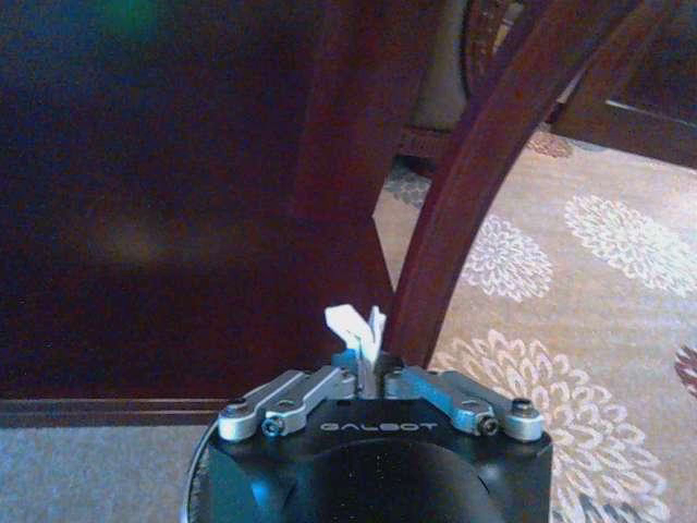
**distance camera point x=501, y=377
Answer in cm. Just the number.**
77.2

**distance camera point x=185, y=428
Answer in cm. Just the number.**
57.9

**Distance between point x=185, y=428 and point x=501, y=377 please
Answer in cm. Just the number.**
53.9

